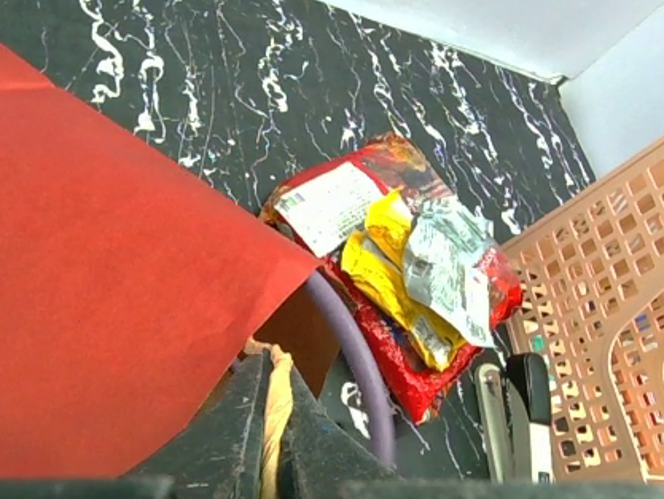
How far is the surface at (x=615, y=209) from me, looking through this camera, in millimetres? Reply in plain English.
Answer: The surface at (x=615, y=209) is at a depth of 578 mm.
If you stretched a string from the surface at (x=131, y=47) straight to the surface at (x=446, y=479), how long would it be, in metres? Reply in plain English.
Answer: The estimated distance from the surface at (x=446, y=479) to the surface at (x=131, y=47) is 0.461 m.
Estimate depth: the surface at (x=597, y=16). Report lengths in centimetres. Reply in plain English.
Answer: The depth of the surface at (x=597, y=16) is 95.8 cm.
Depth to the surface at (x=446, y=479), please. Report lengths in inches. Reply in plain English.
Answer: From where the picture was taken, the surface at (x=446, y=479) is about 19.9 in away.
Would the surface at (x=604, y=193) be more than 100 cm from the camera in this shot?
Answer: No.
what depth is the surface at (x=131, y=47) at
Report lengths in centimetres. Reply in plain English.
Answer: The surface at (x=131, y=47) has a depth from the camera of 55.7 cm.
